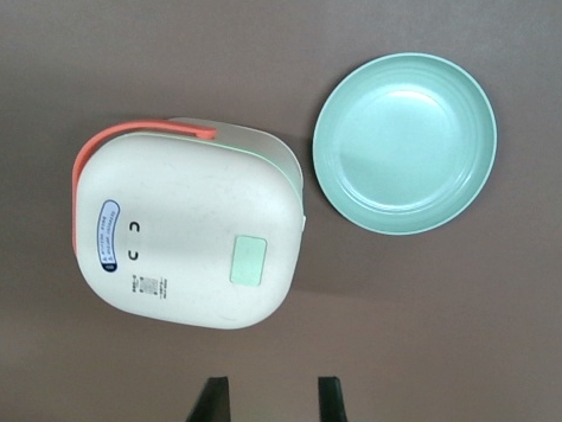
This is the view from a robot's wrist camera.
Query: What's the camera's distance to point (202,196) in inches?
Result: 14.1
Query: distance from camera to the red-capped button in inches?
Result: Red-capped button not visible.
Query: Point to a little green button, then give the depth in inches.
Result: (247,262), 14.7 in
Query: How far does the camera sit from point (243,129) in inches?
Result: 18.5
